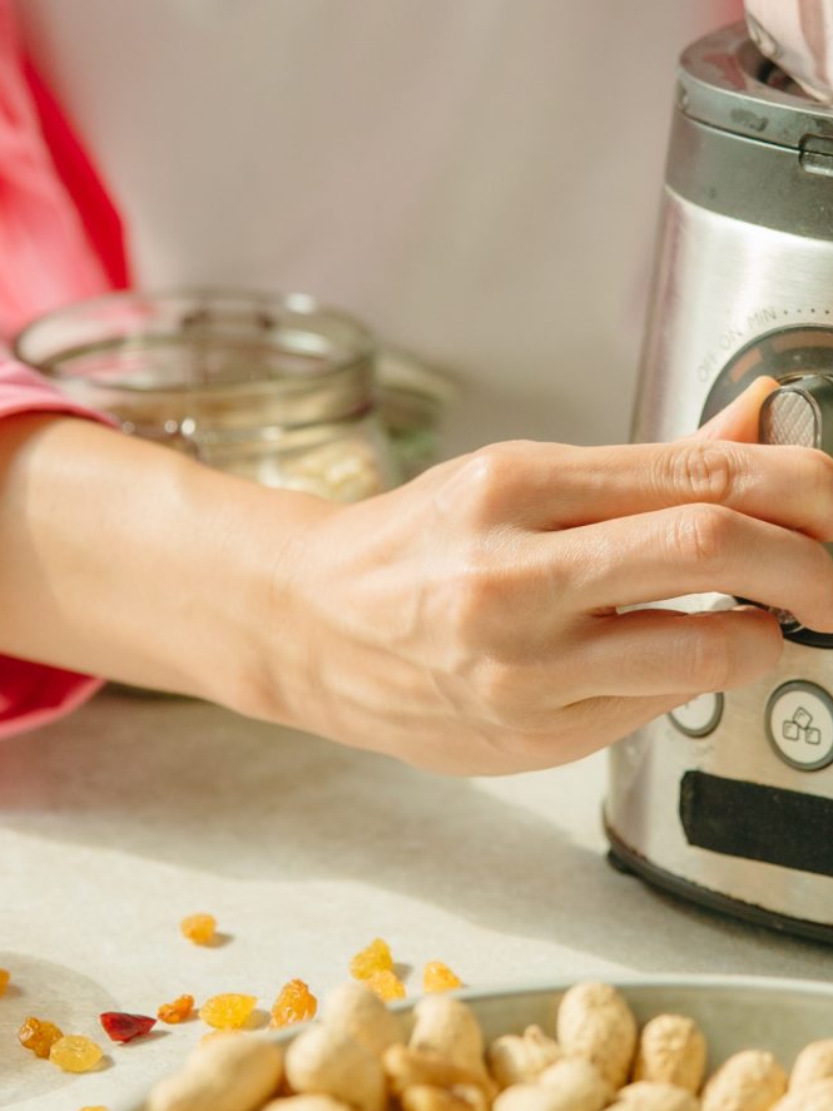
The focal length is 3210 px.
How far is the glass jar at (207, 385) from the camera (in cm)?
111.1
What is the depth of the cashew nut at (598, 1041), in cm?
74.0
